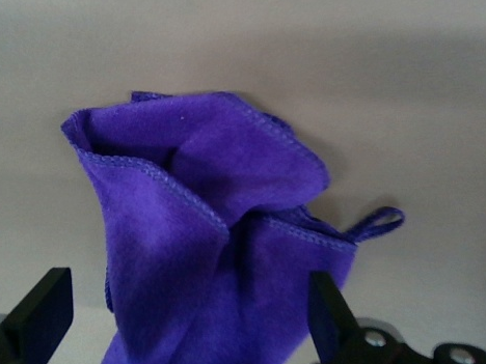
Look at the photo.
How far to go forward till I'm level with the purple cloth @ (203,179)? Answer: 0.029 m
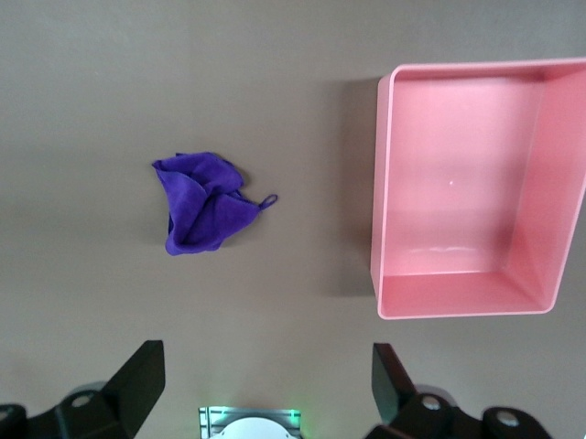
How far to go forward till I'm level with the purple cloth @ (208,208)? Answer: 0.331 m
